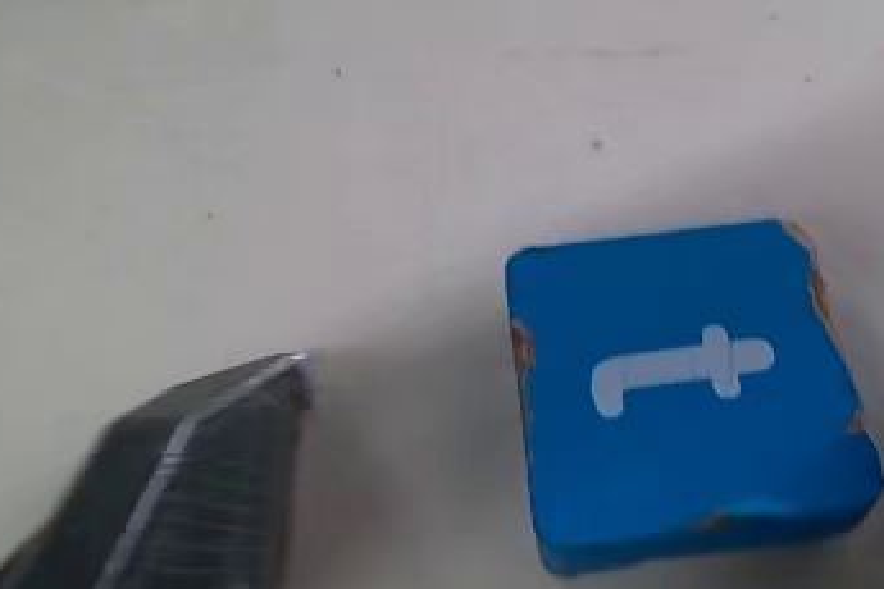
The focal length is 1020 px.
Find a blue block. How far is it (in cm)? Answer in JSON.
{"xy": [687, 390], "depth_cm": 9.2}
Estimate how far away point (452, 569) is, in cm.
9.6
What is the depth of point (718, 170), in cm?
11.8
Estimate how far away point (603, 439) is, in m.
0.09
